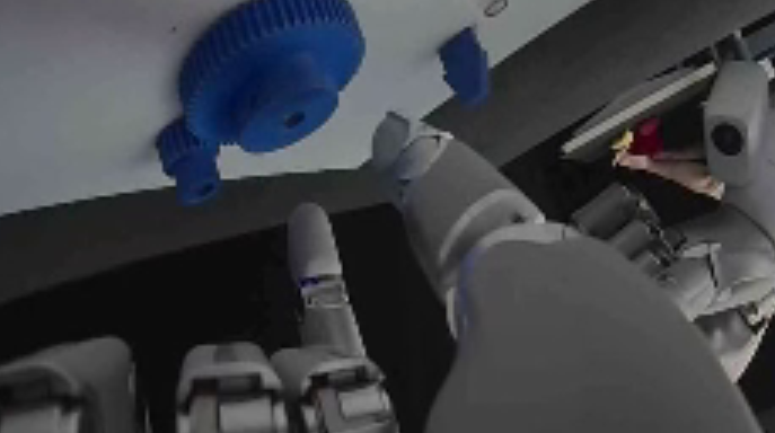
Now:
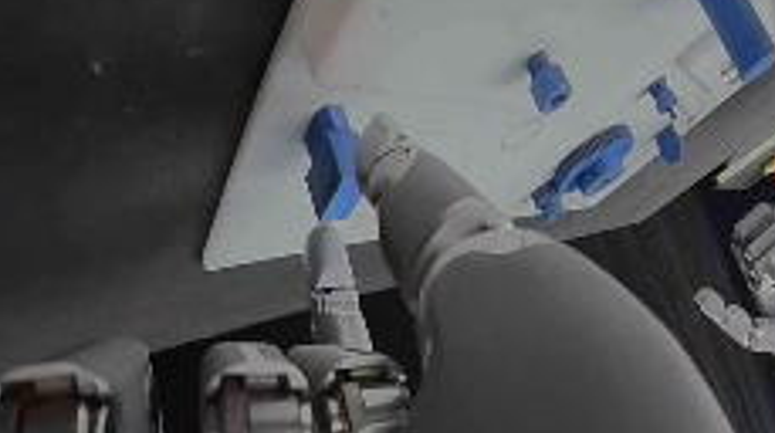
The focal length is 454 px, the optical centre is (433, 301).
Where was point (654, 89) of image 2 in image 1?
out of view
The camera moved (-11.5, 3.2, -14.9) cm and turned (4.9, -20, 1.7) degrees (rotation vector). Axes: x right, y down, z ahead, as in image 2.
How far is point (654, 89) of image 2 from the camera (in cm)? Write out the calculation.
Same point in image 1: out of view, so can't triangulate
Estimated depth ≈ 24.1 cm
